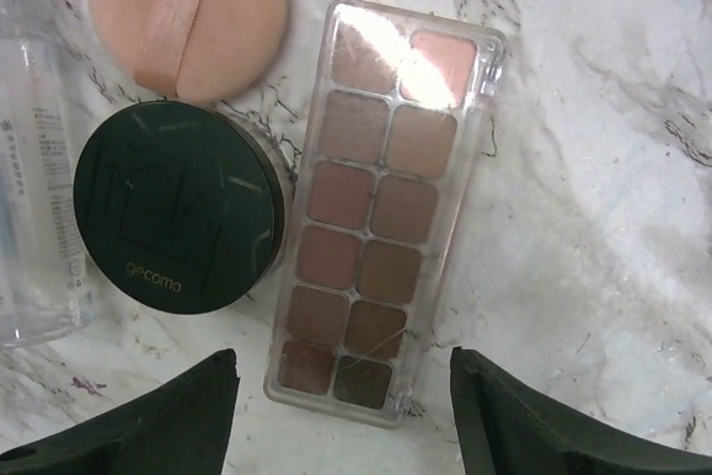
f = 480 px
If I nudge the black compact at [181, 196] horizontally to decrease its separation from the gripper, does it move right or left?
right

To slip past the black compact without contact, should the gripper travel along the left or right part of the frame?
right

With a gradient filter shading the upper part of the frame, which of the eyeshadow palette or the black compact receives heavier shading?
the eyeshadow palette

